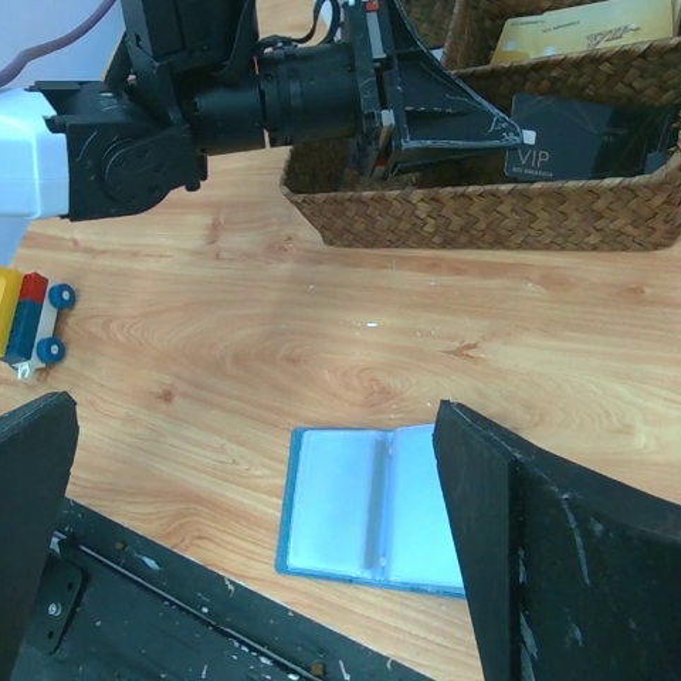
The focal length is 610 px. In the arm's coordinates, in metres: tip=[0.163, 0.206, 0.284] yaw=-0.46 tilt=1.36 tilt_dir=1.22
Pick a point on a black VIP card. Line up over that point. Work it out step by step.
Black VIP card: pixel (598, 138)
Going straight down, the gripper lands at: (499, 543)
Offset right in the picture ≈ 0.110 m
Offset up in the picture ≈ 0.244 m
Picture right, in the arm's axes = (cos(yaw), sin(yaw)) = (cos(-0.46), sin(-0.46)) = (0.896, -0.444)
Picture up, in the arm's axes = (-sin(yaw), cos(yaw)) = (0.444, 0.896)
Move = offset right × picture right + offset up × picture up = 0.110 × (0.896, -0.444) + 0.244 × (0.444, 0.896) = (0.207, 0.170) m
Target = tip + move = (0.163, 0.206) + (0.207, 0.170) = (0.370, 0.376) m
Length of the move = √(0.207² + 0.170²) = 0.268 m
Already lined up (within 0.02 m)? 0.268 ≥ 0.02, so no
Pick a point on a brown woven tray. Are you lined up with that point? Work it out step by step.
Brown woven tray: pixel (456, 206)
Going straight down, the gripper lands at: (499, 543)
Offset right in the picture ≈ 0.019 m, ignoring height (the point only appears left of the landing spot because of the viewpoint)
Offset up in the picture ≈ 0.203 m
Picture right, in the arm's axes = (cos(yaw), sin(yaw)) = (cos(-0.46), sin(-0.46)) = (0.896, -0.444)
Picture up, in the arm's axes = (-sin(yaw), cos(yaw)) = (0.444, 0.896)
Move = offset right × picture right + offset up × picture up = 0.019 × (0.896, -0.444) + 0.203 × (0.444, 0.896) = (0.107, 0.173) m
Target = tip + move = (0.163, 0.206) + (0.107, 0.173) = (0.270, 0.379) m
Length of the move = √(0.107² + 0.173²) = 0.203 m
Lined up (within 0.02 m)? 0.203 ≥ 0.02, so no
